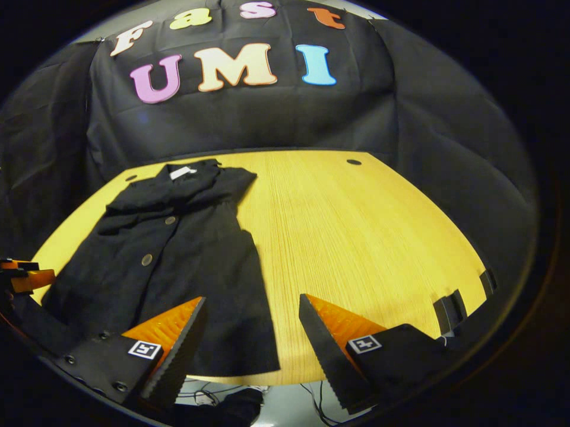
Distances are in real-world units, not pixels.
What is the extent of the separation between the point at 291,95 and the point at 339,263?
87.1cm

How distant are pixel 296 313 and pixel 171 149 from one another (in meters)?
1.024

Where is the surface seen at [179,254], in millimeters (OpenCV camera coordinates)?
(-151, 66, 246)

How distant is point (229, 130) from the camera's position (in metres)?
0.848

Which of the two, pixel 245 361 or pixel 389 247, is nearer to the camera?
pixel 245 361

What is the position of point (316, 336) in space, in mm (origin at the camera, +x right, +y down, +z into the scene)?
(24, 85, 99)

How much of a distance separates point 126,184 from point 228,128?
0.554 metres

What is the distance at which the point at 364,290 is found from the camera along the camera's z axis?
21.9cm

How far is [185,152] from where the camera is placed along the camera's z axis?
87.6 cm

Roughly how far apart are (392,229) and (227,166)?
1.574 feet

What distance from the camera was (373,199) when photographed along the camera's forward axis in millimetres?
429

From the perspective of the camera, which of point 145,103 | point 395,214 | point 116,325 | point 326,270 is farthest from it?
point 145,103

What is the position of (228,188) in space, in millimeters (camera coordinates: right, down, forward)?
(-117, -62, 397)

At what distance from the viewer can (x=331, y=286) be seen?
0.227m

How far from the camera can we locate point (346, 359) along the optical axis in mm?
61

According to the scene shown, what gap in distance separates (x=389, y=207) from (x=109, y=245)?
1.885 feet

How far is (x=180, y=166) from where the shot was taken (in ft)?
1.965

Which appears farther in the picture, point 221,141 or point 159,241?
point 221,141

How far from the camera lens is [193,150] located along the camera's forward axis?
0.879 m

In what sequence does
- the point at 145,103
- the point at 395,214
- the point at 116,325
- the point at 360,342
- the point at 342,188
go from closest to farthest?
the point at 360,342 < the point at 116,325 < the point at 395,214 < the point at 342,188 < the point at 145,103

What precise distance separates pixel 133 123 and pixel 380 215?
3.836 feet

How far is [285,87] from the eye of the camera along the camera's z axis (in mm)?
741

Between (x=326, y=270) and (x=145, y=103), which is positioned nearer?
(x=326, y=270)
